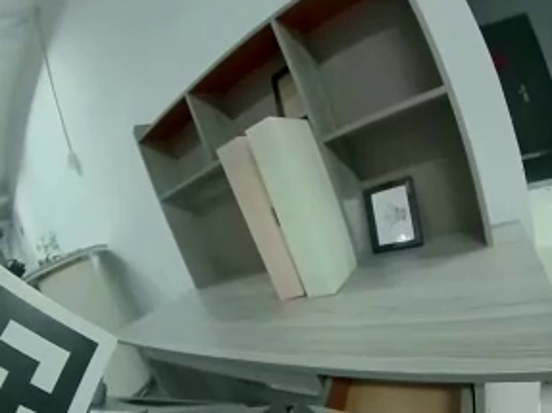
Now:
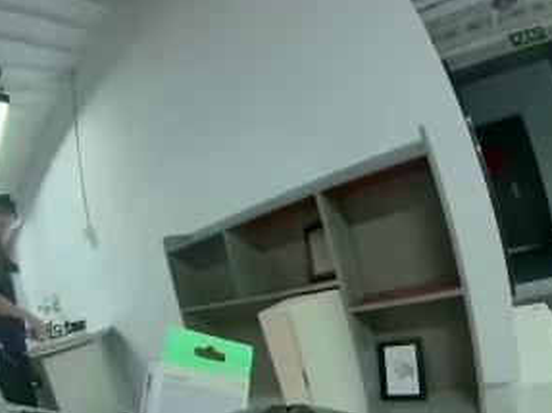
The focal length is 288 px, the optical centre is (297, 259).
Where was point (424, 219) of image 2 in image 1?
[399, 40]
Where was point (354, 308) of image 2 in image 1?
[326, 137]
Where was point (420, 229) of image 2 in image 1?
[395, 50]
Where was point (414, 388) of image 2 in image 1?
[409, 234]
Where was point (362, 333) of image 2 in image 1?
[343, 175]
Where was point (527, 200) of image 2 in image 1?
[538, 104]
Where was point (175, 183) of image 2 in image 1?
[143, 75]
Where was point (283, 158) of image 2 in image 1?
[243, 13]
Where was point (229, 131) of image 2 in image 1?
[188, 4]
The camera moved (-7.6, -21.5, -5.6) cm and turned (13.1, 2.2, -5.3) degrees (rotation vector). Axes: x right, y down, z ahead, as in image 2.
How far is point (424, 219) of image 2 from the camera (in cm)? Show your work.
In image 1: (399, 40)
Lens distortion: too large to triangulate
Depth ≈ 64.4 cm
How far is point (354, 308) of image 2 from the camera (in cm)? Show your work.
In image 1: (326, 137)
Lens distortion: too large to triangulate
Depth ≈ 63.5 cm
